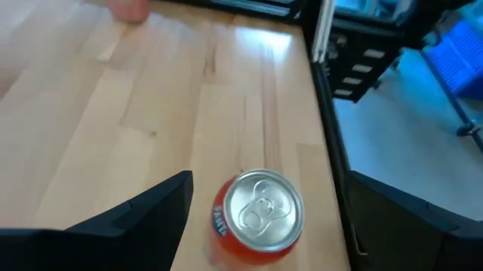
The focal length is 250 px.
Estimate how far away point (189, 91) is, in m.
0.363
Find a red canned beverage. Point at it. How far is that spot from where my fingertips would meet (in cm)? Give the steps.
Where the fingertips would meet: at (266, 180), depth ≈ 11.0 cm
Red canned beverage: at (255, 226), depth ≈ 15.0 cm
Forward = object depth - fingertip depth = 15.0 - 11.0 = 4.0 cm
Right of the fingertips ≈ -0.3 cm
Down from the fingertips ≈ 3.6 cm
Total distance = √(forward² + right² + down²) = √(4.0² + (-0.3)² + 3.6²) = 5.4 cm
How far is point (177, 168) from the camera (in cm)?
29.4
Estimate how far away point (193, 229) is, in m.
0.260
